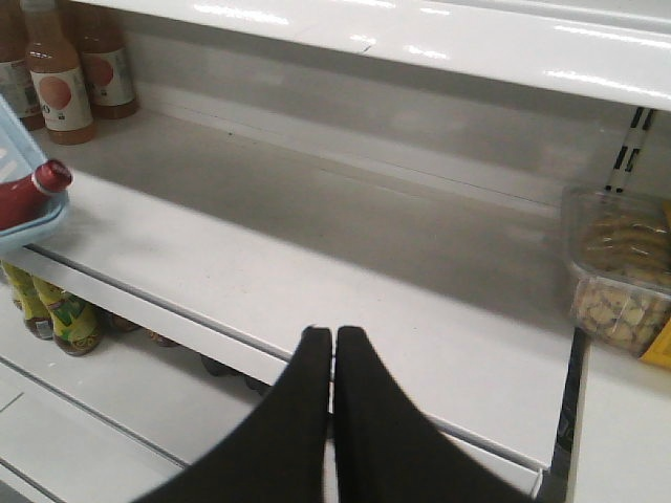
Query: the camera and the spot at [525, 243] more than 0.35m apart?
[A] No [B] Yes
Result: [B] Yes
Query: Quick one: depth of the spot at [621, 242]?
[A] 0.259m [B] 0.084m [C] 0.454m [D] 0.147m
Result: [C] 0.454m
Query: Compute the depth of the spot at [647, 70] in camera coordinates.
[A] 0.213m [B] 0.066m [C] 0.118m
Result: [A] 0.213m
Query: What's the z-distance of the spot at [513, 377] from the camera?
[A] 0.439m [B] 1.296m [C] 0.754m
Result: [A] 0.439m
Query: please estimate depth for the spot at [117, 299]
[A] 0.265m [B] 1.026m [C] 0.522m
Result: [C] 0.522m
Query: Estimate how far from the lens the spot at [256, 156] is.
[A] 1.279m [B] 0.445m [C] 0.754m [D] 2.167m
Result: [C] 0.754m
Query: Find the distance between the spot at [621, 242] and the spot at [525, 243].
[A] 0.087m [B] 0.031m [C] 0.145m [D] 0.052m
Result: [C] 0.145m
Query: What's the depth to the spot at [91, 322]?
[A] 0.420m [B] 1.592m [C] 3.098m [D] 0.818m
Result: [D] 0.818m
